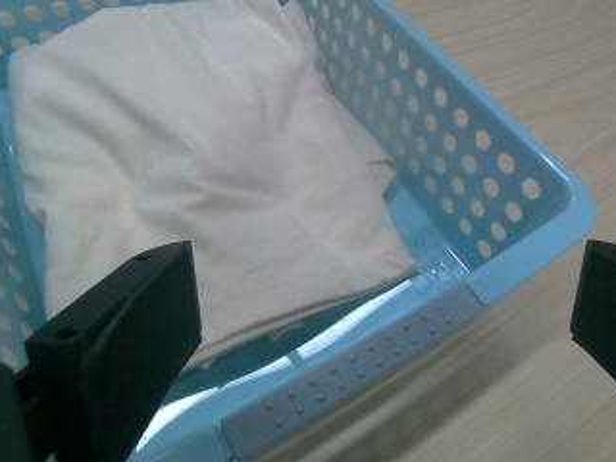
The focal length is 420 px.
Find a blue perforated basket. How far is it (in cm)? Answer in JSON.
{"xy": [491, 206], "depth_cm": 19.2}
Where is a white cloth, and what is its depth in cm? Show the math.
Location: (191, 139)
Edge pixels: (34, 213), (367, 134)
Span in the image = √((367 - 34)² + (213 - 134)²) = 342 px
Physical span ≈ 17.7 cm
Depth = focal length × physical span / span in the image = 420 × 17.7 / 342 = 21.7 cm
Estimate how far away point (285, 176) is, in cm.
23.0
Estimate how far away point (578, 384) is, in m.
0.199
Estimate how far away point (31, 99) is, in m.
0.220
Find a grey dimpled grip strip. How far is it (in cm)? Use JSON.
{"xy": [276, 414], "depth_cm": 10.3}
